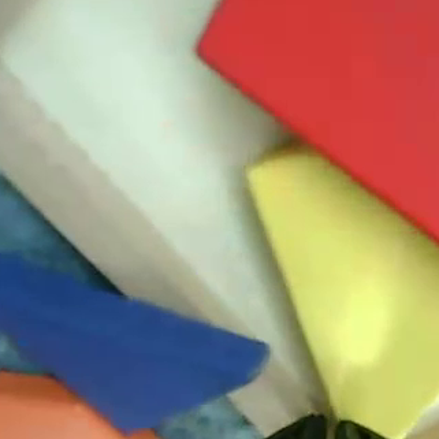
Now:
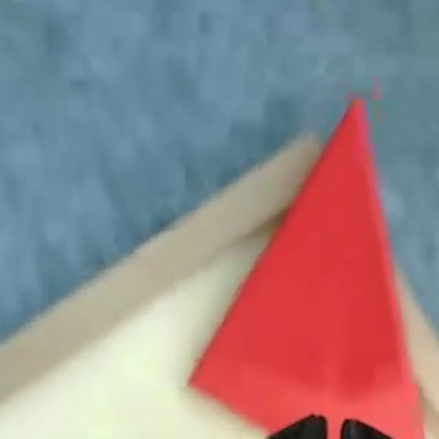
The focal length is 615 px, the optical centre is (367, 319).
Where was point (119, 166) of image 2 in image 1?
out of view
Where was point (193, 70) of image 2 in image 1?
out of view
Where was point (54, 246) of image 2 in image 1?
out of view
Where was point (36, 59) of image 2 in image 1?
out of view
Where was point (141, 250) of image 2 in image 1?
out of view
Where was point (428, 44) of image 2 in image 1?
out of view
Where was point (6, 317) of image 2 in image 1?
out of view
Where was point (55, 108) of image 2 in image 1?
out of view
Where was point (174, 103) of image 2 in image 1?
out of view
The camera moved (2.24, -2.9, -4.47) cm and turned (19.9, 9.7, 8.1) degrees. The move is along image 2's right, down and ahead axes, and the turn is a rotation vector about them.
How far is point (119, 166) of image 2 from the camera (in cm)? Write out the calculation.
Match in image 1: out of view, so can't triangulate
Depth by eye: about 13.3 cm
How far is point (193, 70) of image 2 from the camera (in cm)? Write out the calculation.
Match in image 1: out of view, so can't triangulate
Depth by eye: about 13.2 cm
